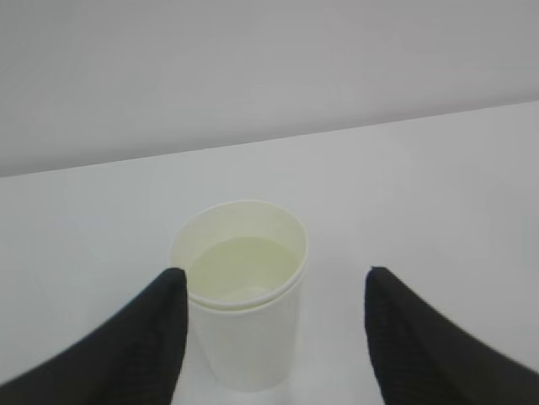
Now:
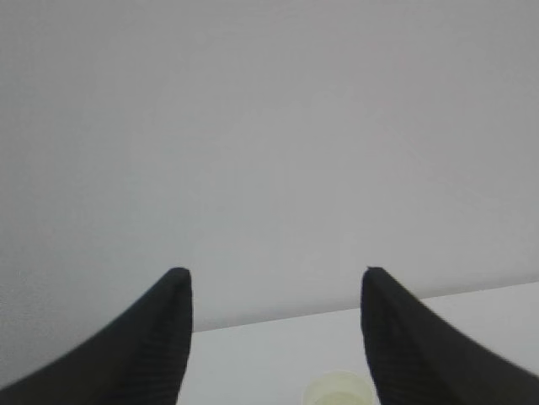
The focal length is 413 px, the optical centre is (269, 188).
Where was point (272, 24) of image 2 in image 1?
out of view
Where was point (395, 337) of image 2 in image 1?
on the gripper
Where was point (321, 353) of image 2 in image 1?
[221, 198]
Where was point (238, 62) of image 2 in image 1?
out of view
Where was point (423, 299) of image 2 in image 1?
[363, 131]
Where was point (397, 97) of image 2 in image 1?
out of view
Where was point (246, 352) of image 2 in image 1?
[105, 201]
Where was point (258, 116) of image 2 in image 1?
out of view
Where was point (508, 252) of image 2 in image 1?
[477, 68]
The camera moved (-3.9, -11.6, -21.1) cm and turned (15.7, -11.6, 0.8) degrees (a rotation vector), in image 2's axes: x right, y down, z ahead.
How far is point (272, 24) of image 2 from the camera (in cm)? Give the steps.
Same point in image 1: out of view, so can't triangulate
Estimated depth ≈ 52.8 cm
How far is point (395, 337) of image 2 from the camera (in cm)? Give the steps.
Same point in image 1: it moves with the camera, so can't triangulate
Estimated depth ≈ 9.0 cm
